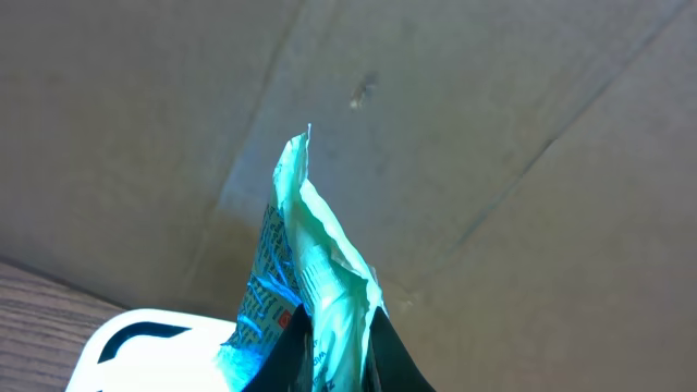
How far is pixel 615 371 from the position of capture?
0.855 feet

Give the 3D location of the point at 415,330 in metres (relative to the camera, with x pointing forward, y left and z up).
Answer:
(0.259, -0.052, -0.100)

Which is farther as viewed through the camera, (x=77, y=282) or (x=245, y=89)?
(x=77, y=282)

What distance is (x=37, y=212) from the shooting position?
0.242m

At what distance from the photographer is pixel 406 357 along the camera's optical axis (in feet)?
0.214

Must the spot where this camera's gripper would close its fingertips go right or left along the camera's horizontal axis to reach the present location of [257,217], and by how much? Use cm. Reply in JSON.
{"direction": "left", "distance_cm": 5.5}

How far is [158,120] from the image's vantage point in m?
0.198

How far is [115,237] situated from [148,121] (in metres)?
0.098

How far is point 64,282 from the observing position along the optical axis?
253mm

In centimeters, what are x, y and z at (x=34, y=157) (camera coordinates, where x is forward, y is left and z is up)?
(22.0, 19.6, 2.3)

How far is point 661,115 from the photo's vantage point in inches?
6.65

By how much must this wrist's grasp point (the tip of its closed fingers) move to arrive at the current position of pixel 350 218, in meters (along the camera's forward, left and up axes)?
(0.122, -0.003, 0.020)

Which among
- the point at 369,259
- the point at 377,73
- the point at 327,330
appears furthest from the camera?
the point at 369,259

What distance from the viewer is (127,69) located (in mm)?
185

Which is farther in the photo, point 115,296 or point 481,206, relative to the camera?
point 115,296

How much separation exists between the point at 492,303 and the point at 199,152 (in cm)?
21.2

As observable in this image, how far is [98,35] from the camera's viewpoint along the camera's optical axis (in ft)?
0.586

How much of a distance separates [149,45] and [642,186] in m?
0.268

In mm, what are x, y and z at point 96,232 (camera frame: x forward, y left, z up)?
(244, 174, -26)

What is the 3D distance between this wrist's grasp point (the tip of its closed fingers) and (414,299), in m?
0.162

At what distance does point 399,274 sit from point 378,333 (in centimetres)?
16.5

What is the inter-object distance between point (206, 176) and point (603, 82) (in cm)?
21.5

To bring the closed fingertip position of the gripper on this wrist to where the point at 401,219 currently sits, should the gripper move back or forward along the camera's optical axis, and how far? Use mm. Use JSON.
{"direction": "forward", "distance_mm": 118}

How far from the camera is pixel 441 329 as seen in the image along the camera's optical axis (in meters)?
0.257

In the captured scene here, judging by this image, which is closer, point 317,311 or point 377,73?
point 317,311

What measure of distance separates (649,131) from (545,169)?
0.049 m

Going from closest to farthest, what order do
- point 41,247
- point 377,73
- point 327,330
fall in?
point 327,330, point 377,73, point 41,247
